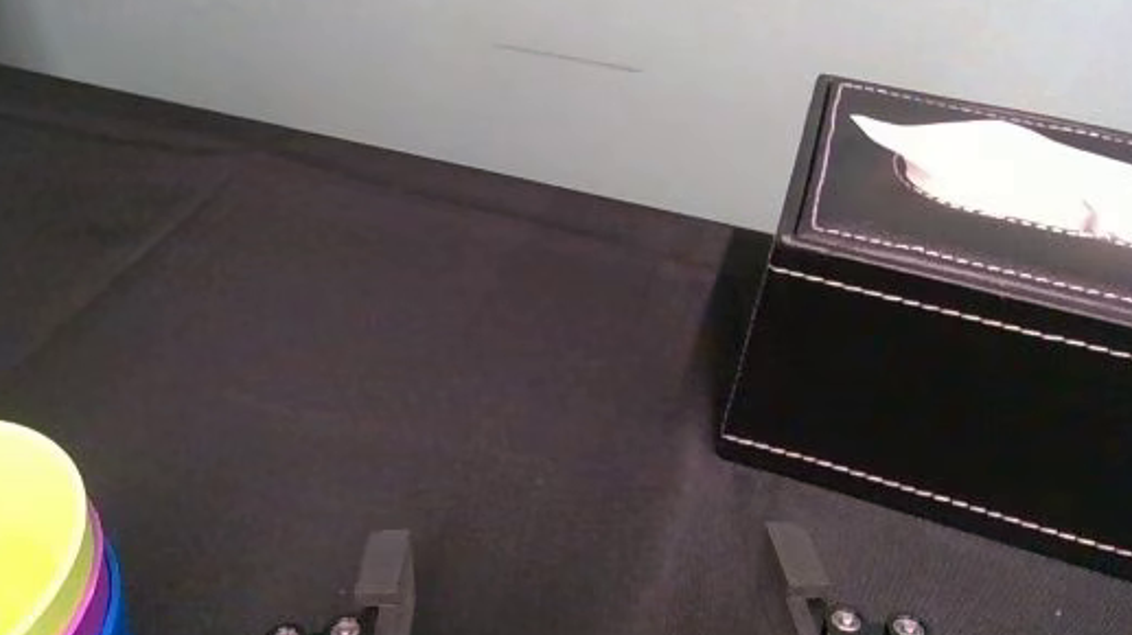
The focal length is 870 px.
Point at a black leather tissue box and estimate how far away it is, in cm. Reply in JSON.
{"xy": [984, 351], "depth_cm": 24.4}
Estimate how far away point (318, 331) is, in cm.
34.8
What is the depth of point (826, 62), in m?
0.616
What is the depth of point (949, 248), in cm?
24.8
